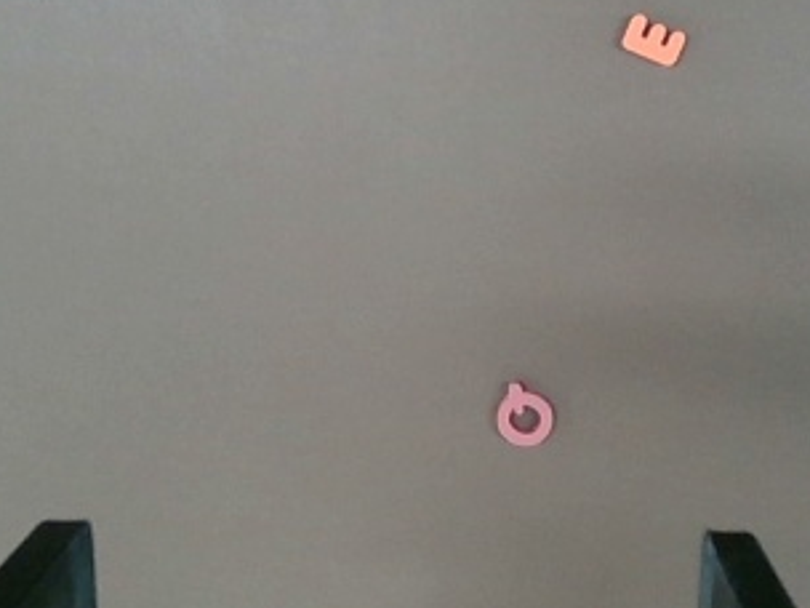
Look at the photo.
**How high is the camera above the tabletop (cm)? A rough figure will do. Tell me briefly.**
The camera is 59 cm above the tabletop.

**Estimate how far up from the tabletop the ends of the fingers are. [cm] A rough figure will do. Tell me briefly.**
The fingertips are 44 cm off the tabletop.

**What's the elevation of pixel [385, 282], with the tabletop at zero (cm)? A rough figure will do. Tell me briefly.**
Pixel [385, 282] is 0 cm above the tabletop.

